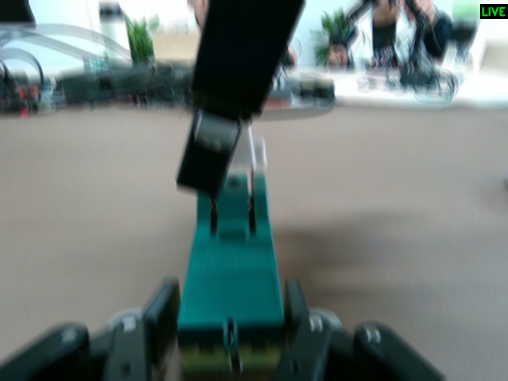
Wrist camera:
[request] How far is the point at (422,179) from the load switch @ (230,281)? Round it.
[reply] around 24 cm
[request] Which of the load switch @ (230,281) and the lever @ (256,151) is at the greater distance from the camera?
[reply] the lever
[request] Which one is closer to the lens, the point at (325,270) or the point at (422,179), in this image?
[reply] the point at (325,270)
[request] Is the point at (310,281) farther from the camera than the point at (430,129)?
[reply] no
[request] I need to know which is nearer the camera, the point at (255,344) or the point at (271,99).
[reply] the point at (255,344)
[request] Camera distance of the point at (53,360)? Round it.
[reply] around 9 cm
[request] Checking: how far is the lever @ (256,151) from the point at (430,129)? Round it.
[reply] around 38 cm
